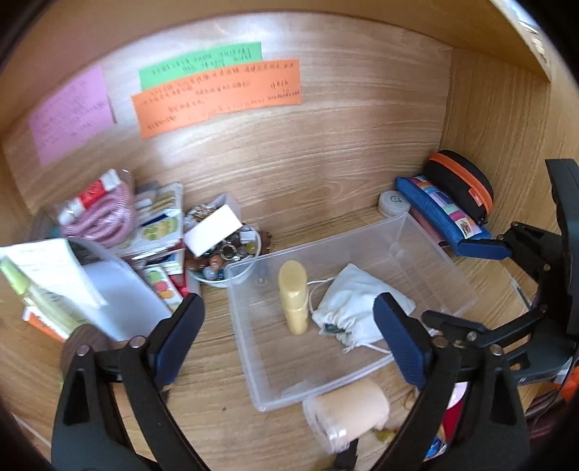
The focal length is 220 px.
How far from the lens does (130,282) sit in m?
0.184

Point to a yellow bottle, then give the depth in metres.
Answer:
(294, 297), 0.181 metres

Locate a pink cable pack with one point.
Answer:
(105, 214)

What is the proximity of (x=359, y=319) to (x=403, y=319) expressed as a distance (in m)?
0.148

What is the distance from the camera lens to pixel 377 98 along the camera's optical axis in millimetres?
275

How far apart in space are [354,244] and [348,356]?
0.469 ft

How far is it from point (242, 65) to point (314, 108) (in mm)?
112

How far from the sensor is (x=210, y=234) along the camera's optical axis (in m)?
0.251

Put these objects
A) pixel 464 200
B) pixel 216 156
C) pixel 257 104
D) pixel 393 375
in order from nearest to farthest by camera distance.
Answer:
pixel 393 375 → pixel 257 104 → pixel 216 156 → pixel 464 200

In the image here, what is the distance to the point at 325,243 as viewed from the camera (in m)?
0.263

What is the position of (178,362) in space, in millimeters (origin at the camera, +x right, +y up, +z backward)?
(-45, -52, -71)

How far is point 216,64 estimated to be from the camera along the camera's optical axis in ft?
0.608

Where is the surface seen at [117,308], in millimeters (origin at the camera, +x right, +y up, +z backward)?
(-213, -91, -202)

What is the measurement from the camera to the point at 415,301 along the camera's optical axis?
265mm

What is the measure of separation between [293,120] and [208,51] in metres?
0.145

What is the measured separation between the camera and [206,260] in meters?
0.268

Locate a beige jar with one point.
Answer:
[347, 409]

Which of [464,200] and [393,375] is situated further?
[464,200]

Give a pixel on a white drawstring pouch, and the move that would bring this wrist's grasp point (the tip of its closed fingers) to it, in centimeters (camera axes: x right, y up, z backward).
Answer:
(356, 308), offset (7.2, -4.4, -9.1)

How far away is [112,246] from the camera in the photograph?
18.1 cm

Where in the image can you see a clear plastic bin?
[427,250]

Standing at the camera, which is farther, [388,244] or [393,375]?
[388,244]
